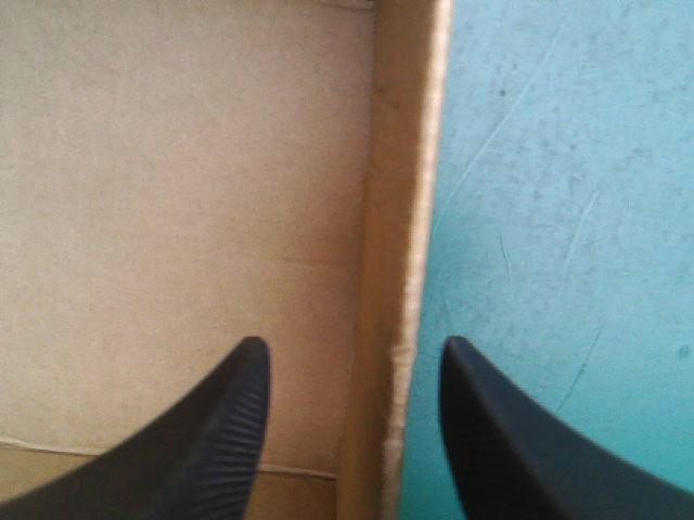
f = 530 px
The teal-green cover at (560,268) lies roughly 11 centimeters from the fingertips.
